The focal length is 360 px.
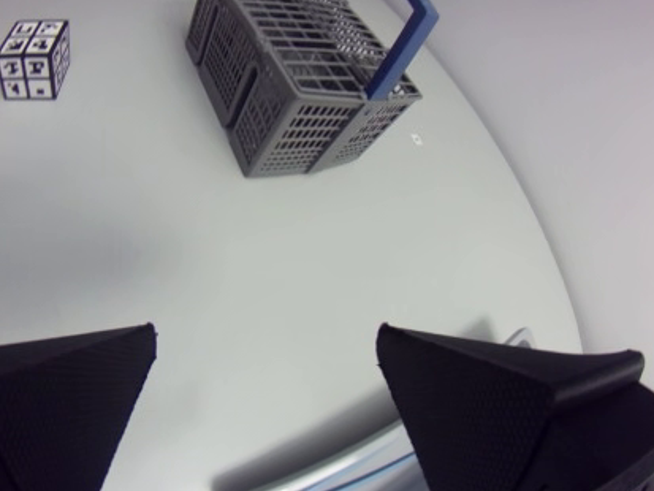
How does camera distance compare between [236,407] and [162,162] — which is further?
[162,162]

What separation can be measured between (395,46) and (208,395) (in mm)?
287

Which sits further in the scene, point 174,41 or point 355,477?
point 174,41

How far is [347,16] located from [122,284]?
1.099ft

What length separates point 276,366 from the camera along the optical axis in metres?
0.27

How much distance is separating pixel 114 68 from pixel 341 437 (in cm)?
42.3

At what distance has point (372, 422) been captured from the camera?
292mm

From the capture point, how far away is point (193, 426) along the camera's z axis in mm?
222

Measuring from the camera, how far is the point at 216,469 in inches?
8.50

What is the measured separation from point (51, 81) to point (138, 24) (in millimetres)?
165

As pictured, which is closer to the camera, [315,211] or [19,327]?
[19,327]

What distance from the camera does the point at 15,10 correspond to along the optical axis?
25.6 centimetres

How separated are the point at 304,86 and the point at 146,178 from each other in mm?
153

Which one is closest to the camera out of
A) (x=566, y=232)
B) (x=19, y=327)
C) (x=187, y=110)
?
(x=19, y=327)

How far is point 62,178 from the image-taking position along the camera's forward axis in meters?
0.24

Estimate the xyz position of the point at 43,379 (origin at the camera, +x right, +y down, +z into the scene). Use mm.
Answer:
(-47, 24, 44)

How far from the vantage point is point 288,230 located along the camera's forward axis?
1.068ft

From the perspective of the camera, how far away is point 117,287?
23.1 centimetres

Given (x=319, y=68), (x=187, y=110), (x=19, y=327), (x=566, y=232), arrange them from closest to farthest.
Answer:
(x=19, y=327), (x=319, y=68), (x=187, y=110), (x=566, y=232)

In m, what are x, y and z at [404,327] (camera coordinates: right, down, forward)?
(0.079, 0.081, 0.349)

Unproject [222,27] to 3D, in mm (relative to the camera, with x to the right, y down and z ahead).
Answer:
(-91, -206, 284)

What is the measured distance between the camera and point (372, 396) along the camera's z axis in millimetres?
302

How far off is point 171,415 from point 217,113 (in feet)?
0.93
